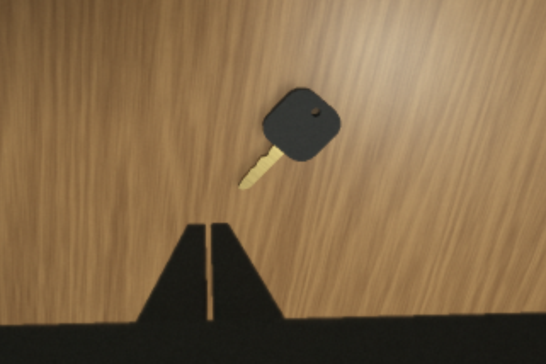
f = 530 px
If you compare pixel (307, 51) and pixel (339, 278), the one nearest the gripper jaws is pixel (307, 51).
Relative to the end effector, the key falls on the right.
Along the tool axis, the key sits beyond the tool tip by 0.105 meters.
